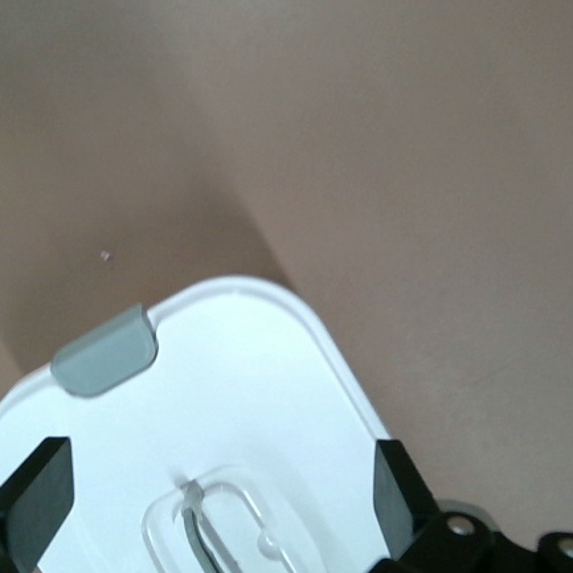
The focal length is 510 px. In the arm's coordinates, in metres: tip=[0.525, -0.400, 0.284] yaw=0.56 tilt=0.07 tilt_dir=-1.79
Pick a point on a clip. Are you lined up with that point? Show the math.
Clip: pixel (103, 351)
Where the gripper would land: (249, 349)
Gap right in the picture ≈ -0.084 m
Gap up in the picture ≈ 0.000 m
Picture right, in the arm's axes = (cos(yaw), sin(yaw)) = (cos(0.56), sin(0.56)) = (0.847, 0.531)
Picture up, in the arm's axes = (-sin(yaw), cos(yaw)) = (-0.531, 0.847)
Move = gap right * picture right + gap up * picture up = -0.084 * (0.847, 0.531) + 0.000 * (-0.531, 0.847) = (-0.071, -0.045) m
Target = tip + move = (0.525, -0.400) + (-0.071, -0.045) = (0.454, -0.445) m
Distance to move = sqrt((-0.071)^2 + (-0.045)^2) = 0.084 m
Lined up (within 0.02 m)? 0.084 >= 0.02, so no
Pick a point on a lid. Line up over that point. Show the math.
Lid: pixel (226, 373)
Where the gripper would land: (249, 349)
Gap right in the picture ≈ -0.013 m
Gap up in the picture ≈ -0.015 m
Picture right, in the arm's axes = (cos(yaw), sin(yaw)) = (cos(0.56), sin(0.56)) = (0.847, 0.531)
Picture up, in the arm's axes = (-sin(yaw), cos(yaw)) = (-0.531, 0.847)
Move = gap right * picture right + gap up * picture up = -0.013 * (0.847, 0.531) + (-0.015) * (-0.531, 0.847) = (-0.003, -0.020) m
Target = tip + move = (0.525, -0.400) + (-0.003, -0.020) = (0.522, -0.420) m
Distance to move = sqrt((-0.003)^2 + (-0.020)^2) = 0.02022 m
Lined up to begin with (within 0.02 m)? 0.02022 >= 0.02, so no
